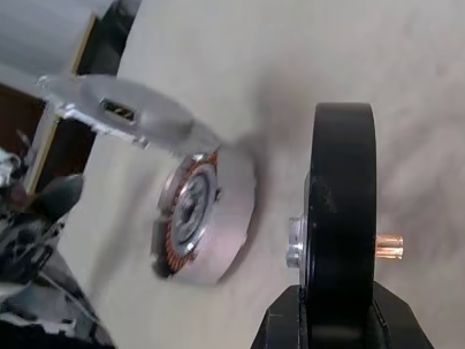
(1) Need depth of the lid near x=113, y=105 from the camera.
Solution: Estimated at 22.1 cm.
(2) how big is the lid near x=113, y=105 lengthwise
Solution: Roughly 9.5 cm at its longest.
